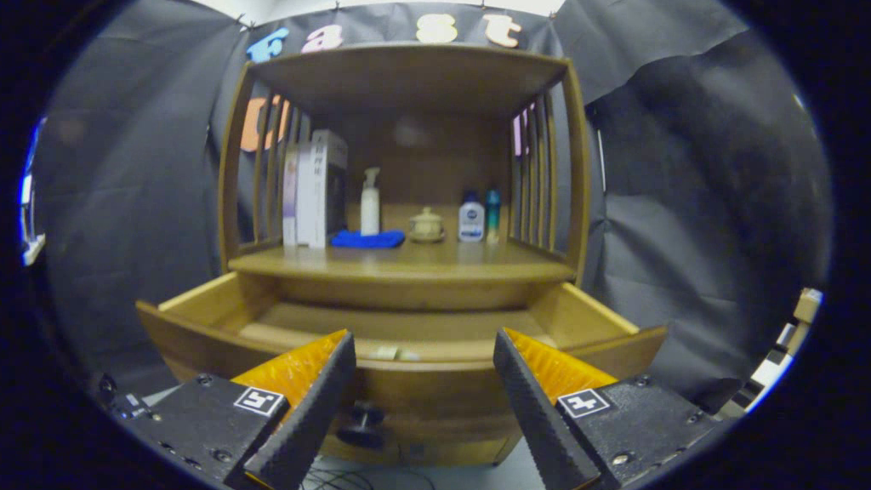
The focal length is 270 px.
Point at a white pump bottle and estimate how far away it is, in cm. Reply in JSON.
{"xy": [370, 204], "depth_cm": 64.5}
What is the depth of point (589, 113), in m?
0.91
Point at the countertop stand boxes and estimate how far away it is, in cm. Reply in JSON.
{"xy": [315, 187], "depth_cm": 51.7}
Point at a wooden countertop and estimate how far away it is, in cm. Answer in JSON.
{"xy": [406, 260], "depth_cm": 45.1}
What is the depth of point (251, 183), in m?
0.94
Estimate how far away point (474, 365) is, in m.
0.17
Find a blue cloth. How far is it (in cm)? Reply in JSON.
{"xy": [367, 239], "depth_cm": 55.5}
